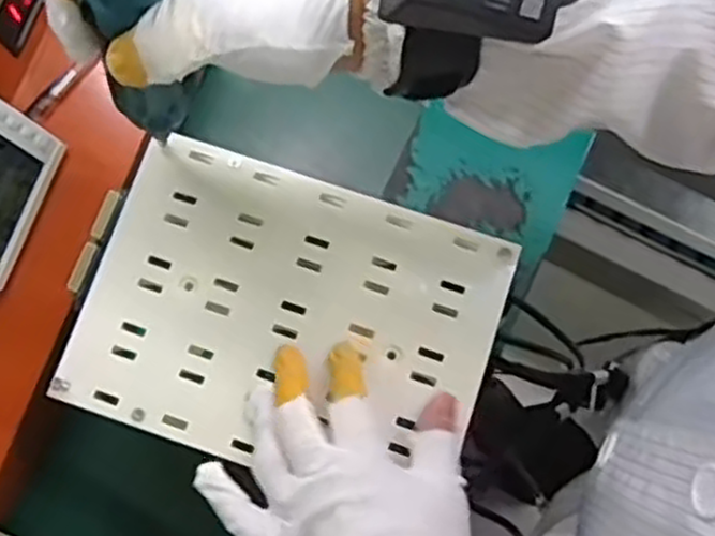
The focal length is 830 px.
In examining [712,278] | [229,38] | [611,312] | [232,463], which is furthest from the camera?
[611,312]

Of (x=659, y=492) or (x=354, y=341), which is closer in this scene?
(x=659, y=492)

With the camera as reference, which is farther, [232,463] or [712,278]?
[712,278]

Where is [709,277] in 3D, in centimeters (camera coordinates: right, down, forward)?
(42.2, 1.1, 102.0)

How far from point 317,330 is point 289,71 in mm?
188

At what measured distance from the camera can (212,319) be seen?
0.487 metres

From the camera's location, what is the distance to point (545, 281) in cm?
113.0

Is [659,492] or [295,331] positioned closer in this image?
[659,492]

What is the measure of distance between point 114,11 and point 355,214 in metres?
0.220

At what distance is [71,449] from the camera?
616 mm

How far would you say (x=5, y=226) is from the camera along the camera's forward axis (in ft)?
1.782

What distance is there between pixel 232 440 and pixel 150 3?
0.257m

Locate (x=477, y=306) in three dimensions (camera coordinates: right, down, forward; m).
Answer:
(0.071, 0.022, 0.494)

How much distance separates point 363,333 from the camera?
19.26 inches

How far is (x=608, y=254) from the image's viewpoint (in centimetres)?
102.5

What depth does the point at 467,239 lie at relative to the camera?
501mm

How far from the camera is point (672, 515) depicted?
0.331m

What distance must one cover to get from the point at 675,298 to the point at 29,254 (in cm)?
76.4

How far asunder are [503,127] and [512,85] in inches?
0.99

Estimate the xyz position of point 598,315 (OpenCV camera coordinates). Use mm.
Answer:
(320, 63, 1121)

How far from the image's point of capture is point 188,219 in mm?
501

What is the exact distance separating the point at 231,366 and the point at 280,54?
0.214 metres

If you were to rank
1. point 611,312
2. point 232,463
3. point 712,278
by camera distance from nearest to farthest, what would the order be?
point 232,463, point 712,278, point 611,312
